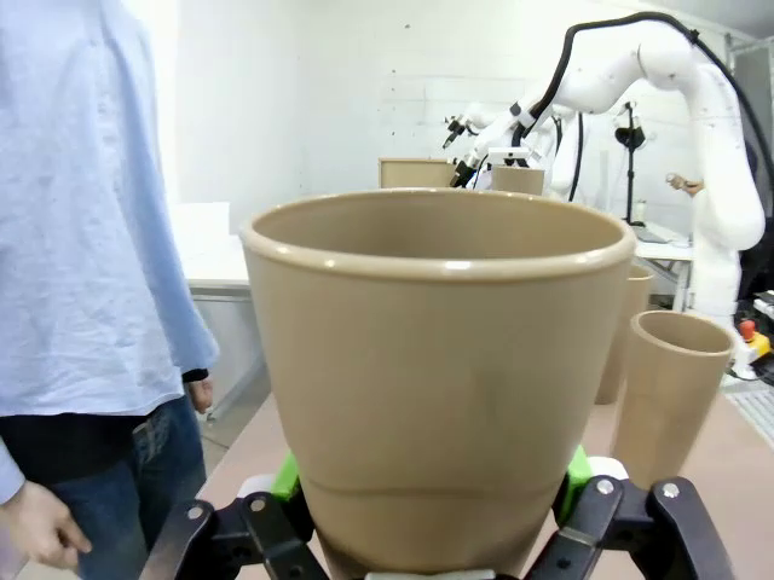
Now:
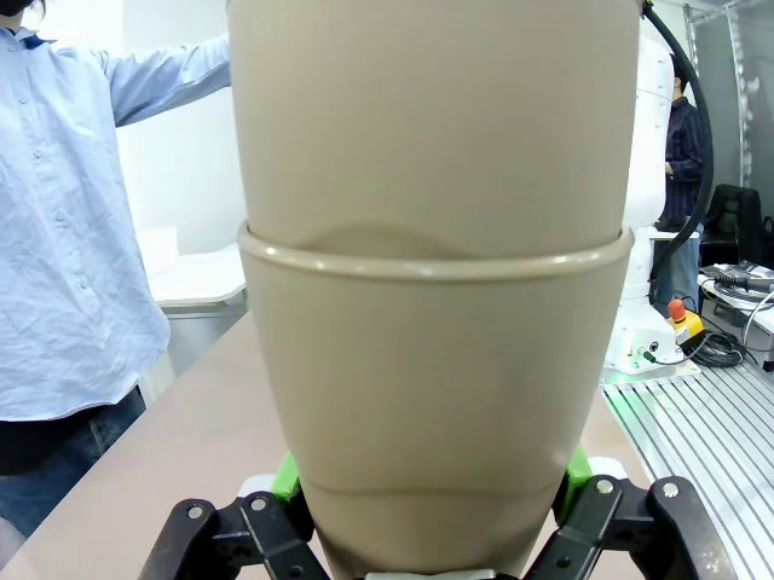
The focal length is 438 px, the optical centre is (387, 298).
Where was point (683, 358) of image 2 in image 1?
[756, 376]
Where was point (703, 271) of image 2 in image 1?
[759, 296]
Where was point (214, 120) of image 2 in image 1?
[260, 99]
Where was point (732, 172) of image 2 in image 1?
hidden
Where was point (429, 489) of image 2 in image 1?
moved
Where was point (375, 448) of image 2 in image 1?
moved
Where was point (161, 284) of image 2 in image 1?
[218, 261]
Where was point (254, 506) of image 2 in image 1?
on the gripper
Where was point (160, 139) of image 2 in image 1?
[208, 112]
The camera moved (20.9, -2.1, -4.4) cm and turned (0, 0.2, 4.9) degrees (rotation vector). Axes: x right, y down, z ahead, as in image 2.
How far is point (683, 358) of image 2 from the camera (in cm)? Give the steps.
Match in image 1: (756, 376)
Lens distortion: too large to triangulate
Estimated depth ≈ 76.6 cm
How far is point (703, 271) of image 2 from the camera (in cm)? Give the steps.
Match in image 1: (759, 296)
Lens distortion: too large to triangulate
Estimated depth ≈ 103.0 cm
